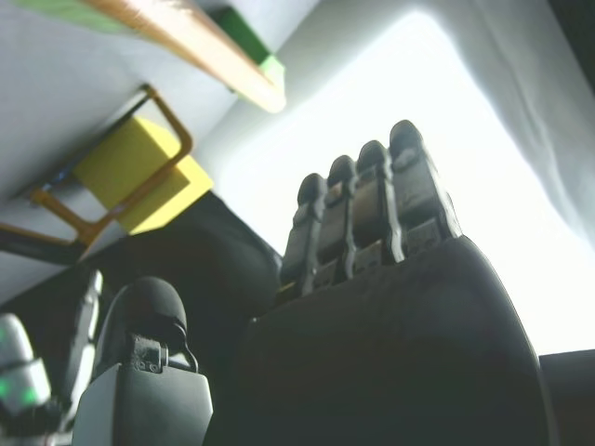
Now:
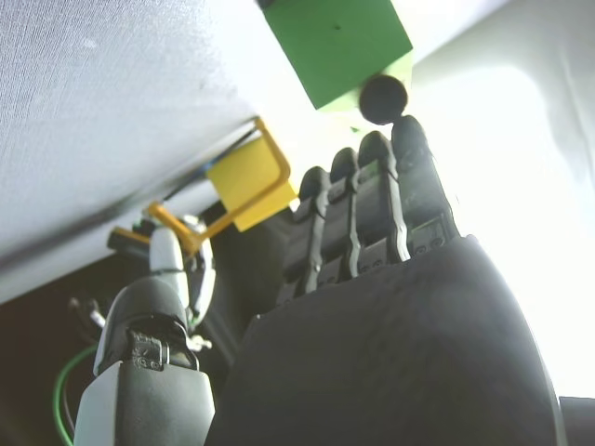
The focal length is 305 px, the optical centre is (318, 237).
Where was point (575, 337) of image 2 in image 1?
[536, 290]
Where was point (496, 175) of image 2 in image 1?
[426, 131]
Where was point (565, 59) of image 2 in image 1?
out of view
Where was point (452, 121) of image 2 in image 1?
[369, 79]
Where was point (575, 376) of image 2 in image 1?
[543, 331]
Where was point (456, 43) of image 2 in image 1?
out of view
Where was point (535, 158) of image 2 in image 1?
[461, 105]
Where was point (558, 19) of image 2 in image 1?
out of view
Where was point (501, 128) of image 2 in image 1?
[421, 78]
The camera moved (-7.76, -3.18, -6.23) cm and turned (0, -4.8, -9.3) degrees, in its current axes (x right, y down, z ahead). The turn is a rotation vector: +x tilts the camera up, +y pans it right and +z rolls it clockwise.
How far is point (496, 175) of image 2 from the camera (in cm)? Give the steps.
Same point in image 1: (426, 131)
Lens distortion: small
Without the rotation = (426, 131) rotated by (0, 4.8, 9.3) degrees = (472, 149)
Disparity in y = 149 - 175 = -26 px
Pixels from centre = 149 - 237 = -88 px
Depth = (focal length · move down - pixels from centre · move ahead) / disparity = (305 · (-3.18) - (-88) · (-6.23)) / (-26) = (-969.9 - 548.24) / (-26) = -1518.14 / (-26) = 58.4 cm
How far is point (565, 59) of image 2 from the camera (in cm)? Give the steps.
Same point in image 1: out of view, so can't triangulate
Depth ≈ 44.9 cm
